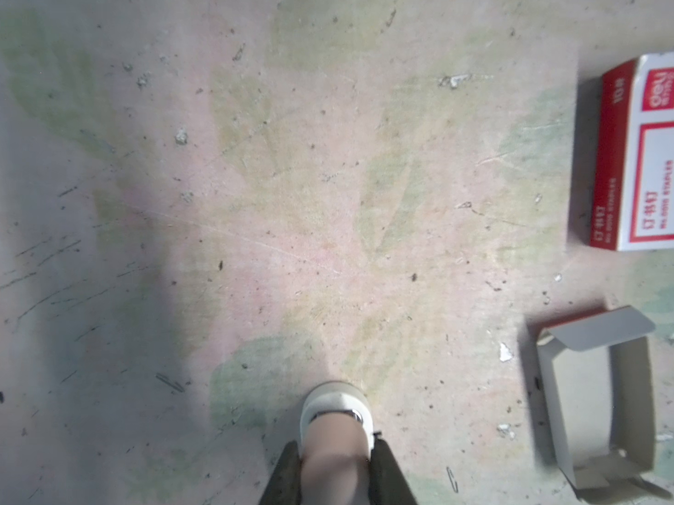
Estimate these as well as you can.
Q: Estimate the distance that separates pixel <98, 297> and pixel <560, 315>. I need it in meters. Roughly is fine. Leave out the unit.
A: 0.17
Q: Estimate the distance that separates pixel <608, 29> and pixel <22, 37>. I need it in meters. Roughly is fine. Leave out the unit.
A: 0.18
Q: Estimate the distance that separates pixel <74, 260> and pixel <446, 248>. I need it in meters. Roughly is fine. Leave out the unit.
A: 0.14
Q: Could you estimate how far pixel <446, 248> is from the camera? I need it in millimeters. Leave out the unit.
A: 111
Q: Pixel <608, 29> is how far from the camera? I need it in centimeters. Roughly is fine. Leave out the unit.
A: 10
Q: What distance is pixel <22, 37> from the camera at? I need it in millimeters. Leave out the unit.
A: 103
